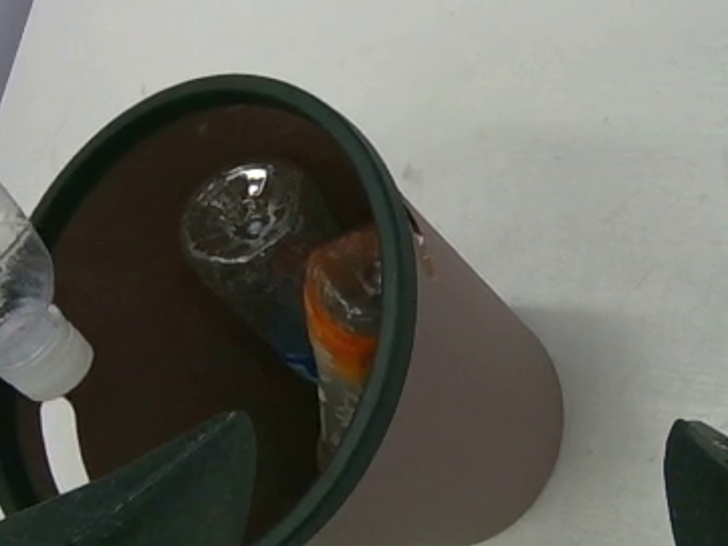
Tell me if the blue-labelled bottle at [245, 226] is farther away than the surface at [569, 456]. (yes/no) no
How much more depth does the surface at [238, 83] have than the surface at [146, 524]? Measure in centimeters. 21.1 centimetres
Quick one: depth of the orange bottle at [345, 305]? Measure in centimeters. 31.7 centimetres
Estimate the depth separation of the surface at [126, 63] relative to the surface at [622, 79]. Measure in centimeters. 25.8 centimetres
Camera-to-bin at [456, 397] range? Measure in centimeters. 30.8 centimetres
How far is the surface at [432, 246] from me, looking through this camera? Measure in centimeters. 31.1 centimetres
